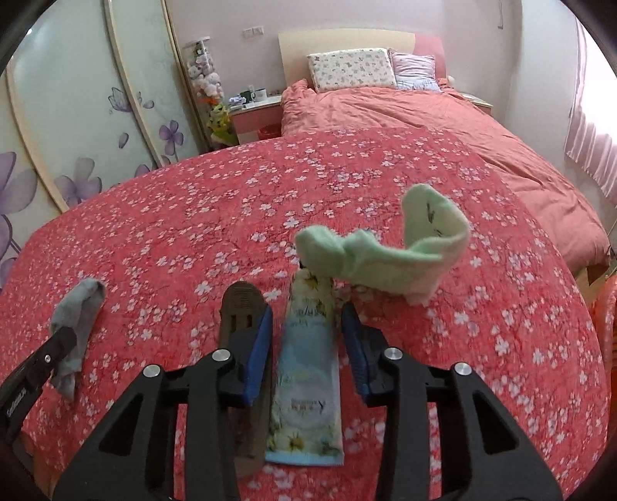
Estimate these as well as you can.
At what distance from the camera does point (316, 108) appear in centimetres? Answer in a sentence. Measured from the camera, point (316, 108) is 118.4 cm away.
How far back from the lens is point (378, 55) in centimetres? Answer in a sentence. The estimated depth of point (378, 55) from the camera is 136.7 cm.
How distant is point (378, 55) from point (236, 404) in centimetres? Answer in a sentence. Point (236, 404) and point (378, 55) are 216.4 cm apart.
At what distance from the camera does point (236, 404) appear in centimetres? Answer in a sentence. The depth of point (236, 404) is 6.1 cm.
